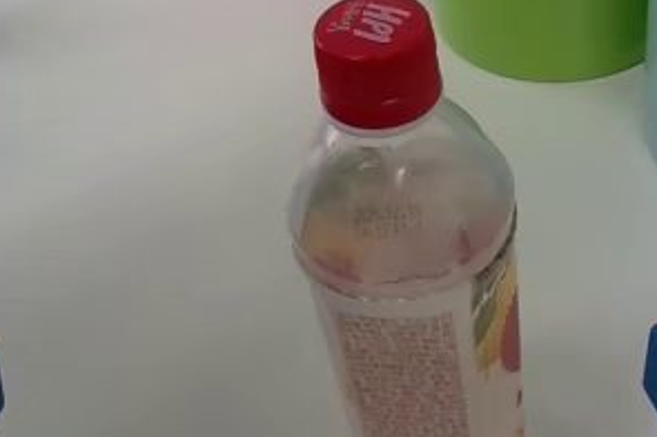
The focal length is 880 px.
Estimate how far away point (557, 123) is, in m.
0.478
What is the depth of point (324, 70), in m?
0.216
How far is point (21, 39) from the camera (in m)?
0.637
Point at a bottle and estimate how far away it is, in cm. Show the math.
Location: (404, 230)
Endpoints: (300, 264), (514, 257)
Span in pixels = sqrt((514 - 300)^2 + (264 - 257)^2) = 214 px
Real span ≈ 6.1 cm
Distance from the camera = focal length * real span / span in pixels = 880 * 6.1 / 214 = 25.1 cm
